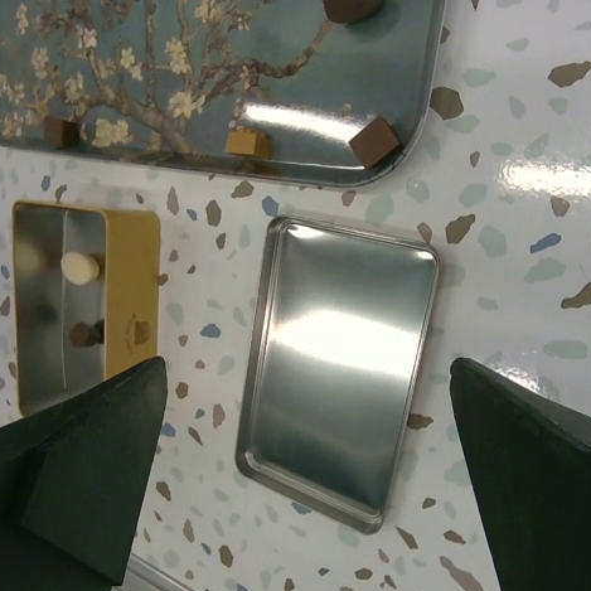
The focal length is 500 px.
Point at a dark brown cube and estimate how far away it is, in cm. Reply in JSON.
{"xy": [376, 141], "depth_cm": 27.6}
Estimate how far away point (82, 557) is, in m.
0.10
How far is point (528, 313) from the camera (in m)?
0.27
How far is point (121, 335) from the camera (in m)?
0.37
